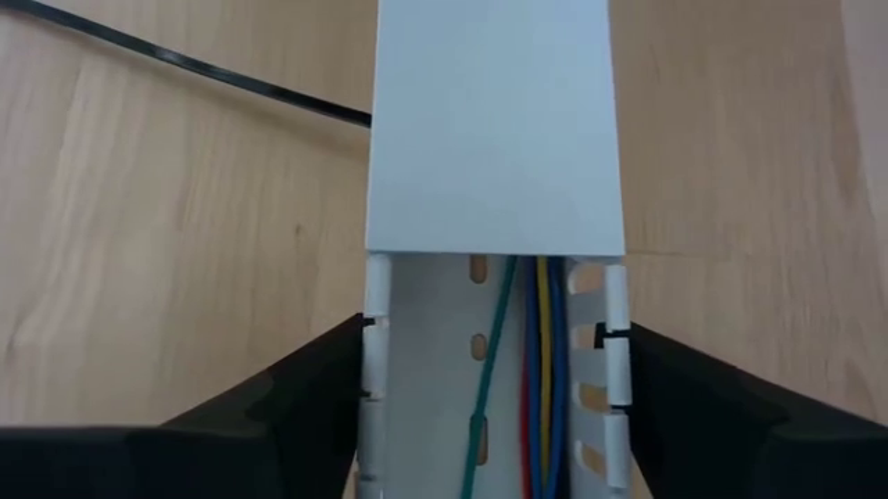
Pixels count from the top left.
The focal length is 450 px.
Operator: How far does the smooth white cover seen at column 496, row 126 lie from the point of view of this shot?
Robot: Roughly 9.0 cm.
